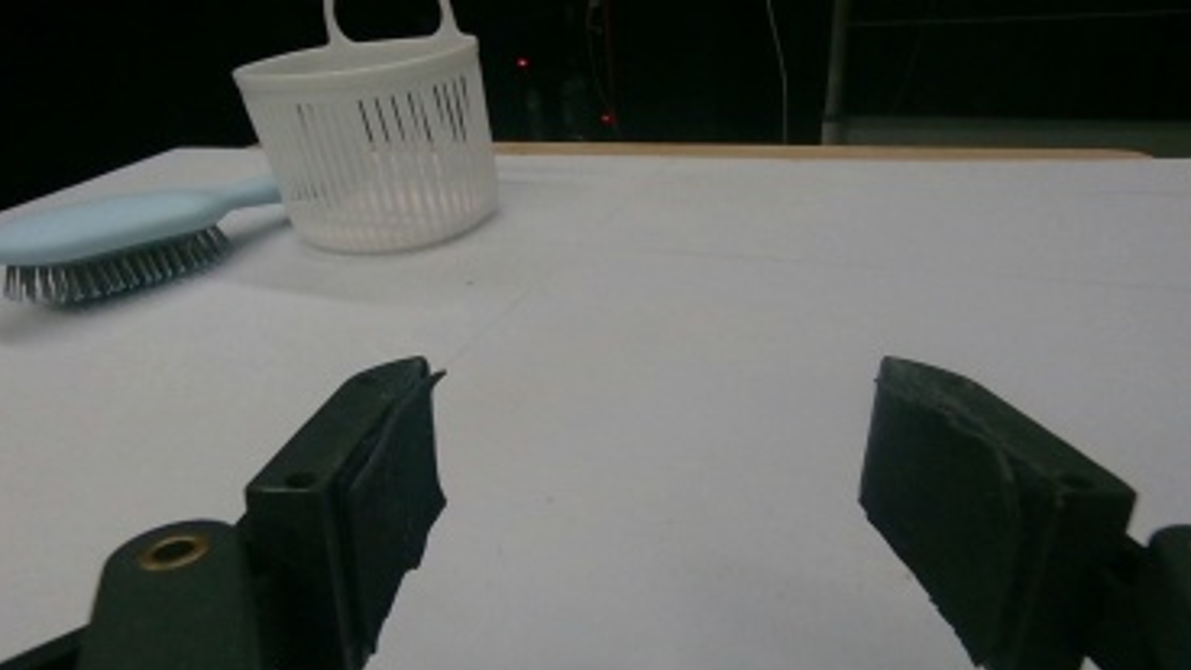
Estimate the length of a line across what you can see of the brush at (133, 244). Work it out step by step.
True size ≈ 5.0 cm
Edges: (123, 197), (142, 285)
Size in pixels = √((142 − 123)² + (285 − 197)²) = 90 px
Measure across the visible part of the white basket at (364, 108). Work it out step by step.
True size ≈ 11.7 cm
Edges: (272, 164), (480, 83)
Size in pixels = √((480 − 272)² + (164 − 83)²) = 223 px
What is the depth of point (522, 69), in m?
1.926
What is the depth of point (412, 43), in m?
0.397
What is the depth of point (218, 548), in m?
0.066
